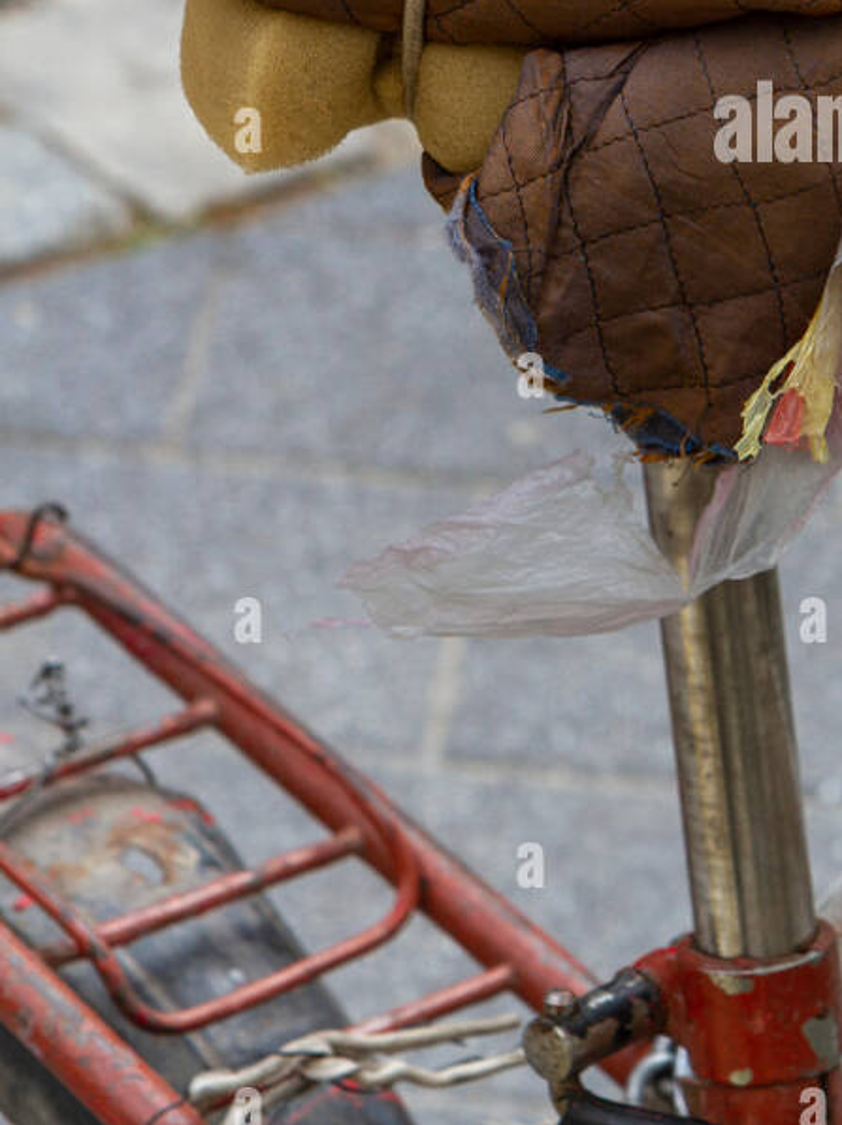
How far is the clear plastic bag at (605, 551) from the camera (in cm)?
122.1
